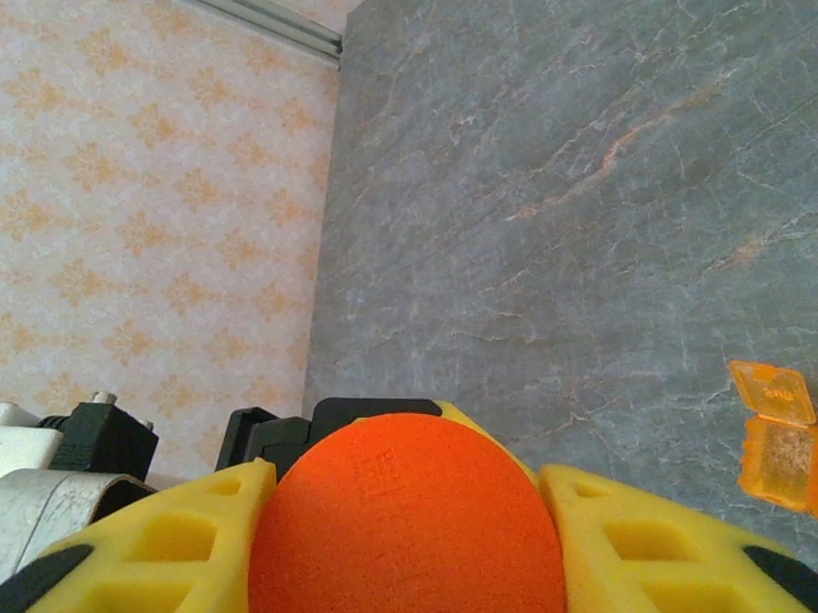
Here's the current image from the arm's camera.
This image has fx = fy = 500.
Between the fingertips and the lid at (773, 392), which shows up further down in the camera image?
The fingertips.

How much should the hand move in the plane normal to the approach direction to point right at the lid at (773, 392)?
160 mm to the right, 61 mm down.

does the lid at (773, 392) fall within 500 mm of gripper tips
Yes.

